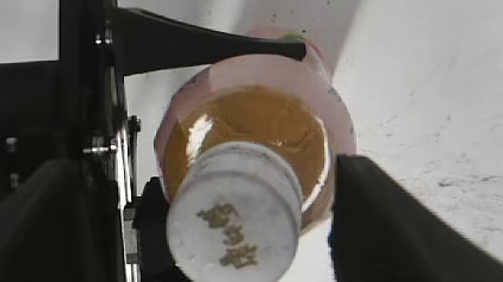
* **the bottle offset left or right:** 8 millimeters right
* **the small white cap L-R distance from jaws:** 6 millimeters right
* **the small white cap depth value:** 131 millimeters
